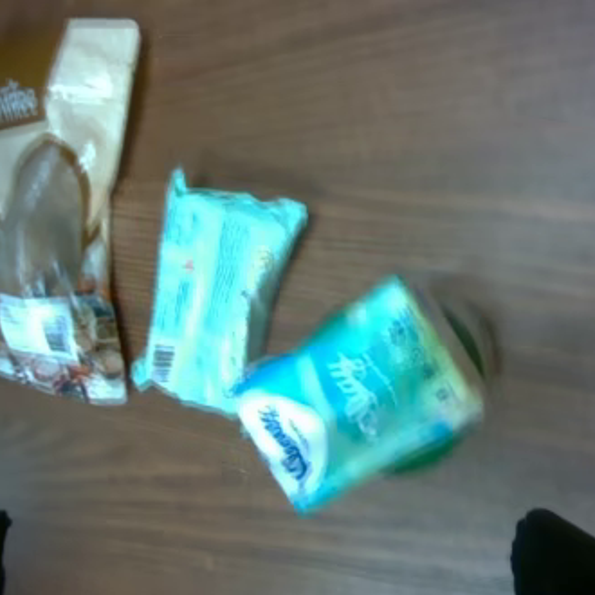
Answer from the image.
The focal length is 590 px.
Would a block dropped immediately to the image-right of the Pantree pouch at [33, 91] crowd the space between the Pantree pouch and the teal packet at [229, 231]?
yes
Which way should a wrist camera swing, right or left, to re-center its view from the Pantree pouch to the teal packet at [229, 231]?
right
